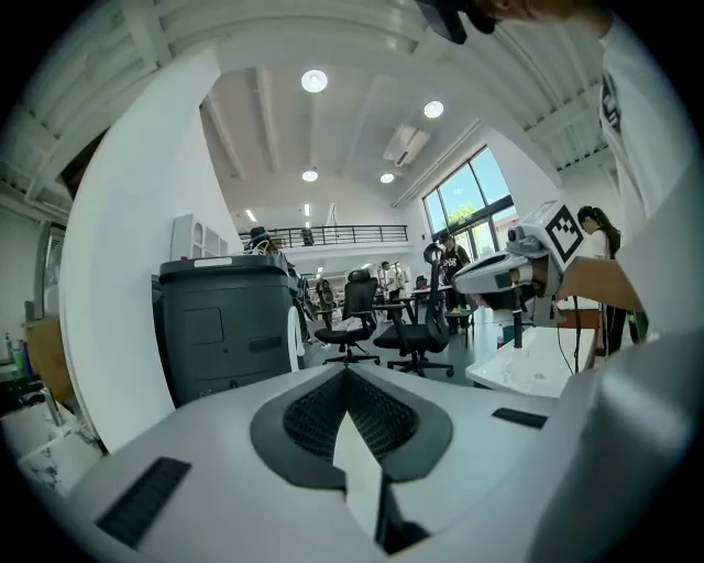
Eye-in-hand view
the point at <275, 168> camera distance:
4485 mm
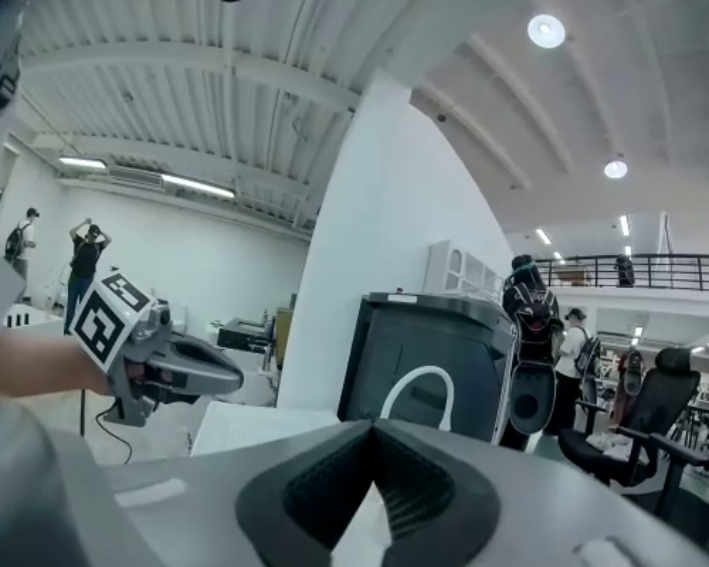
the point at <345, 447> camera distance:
74 mm
